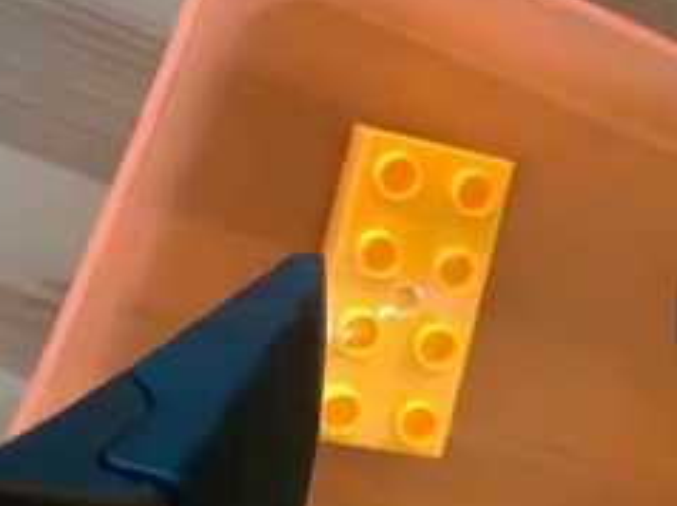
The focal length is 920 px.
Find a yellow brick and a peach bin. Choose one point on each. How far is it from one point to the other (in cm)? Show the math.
Yellow brick: at (413, 297), depth ≈ 18.6 cm
Peach bin: at (223, 129), depth ≈ 19.8 cm
Difference in the image plane ≈ 5.3 cm
Depth difference = 19.8 − 18.6 = 1.2 cm
Distance = √(difference in the image plane² + depth difference²) = √(5.3² + 1.2²) = 5.4 cm
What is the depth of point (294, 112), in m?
0.201
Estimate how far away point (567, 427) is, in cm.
22.3
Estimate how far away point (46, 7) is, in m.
0.189
